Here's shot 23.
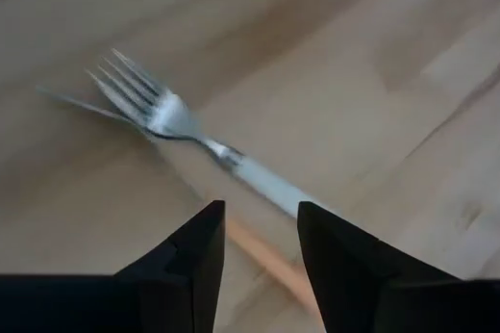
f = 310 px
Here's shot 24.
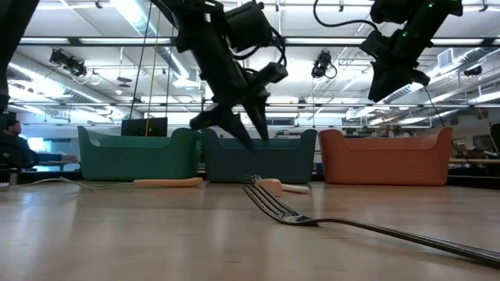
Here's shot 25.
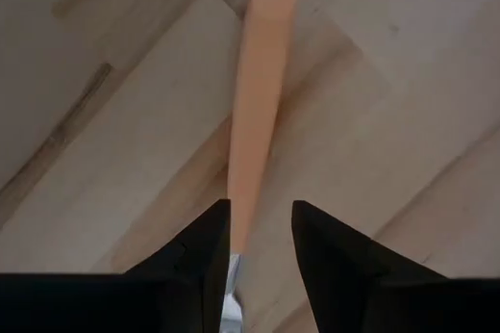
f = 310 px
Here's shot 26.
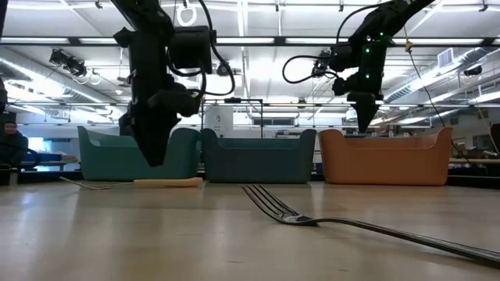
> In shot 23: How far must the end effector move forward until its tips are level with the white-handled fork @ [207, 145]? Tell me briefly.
2.6 inches or so.
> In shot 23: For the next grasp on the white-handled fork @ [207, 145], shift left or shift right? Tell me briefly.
My answer: left.
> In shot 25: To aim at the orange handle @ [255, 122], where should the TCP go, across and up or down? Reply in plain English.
0.1 inches to the left and 1.1 inches up, then it's aligned.
